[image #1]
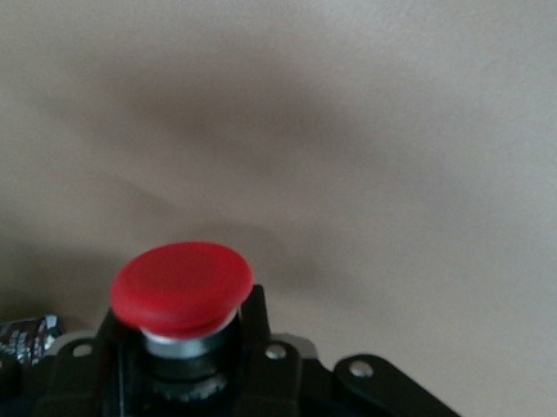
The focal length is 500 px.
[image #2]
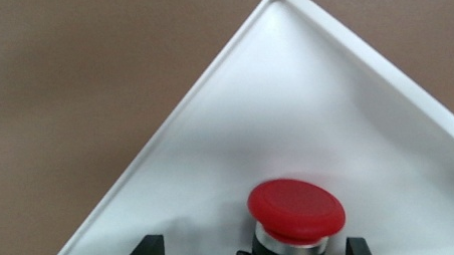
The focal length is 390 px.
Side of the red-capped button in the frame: right.
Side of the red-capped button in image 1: left.
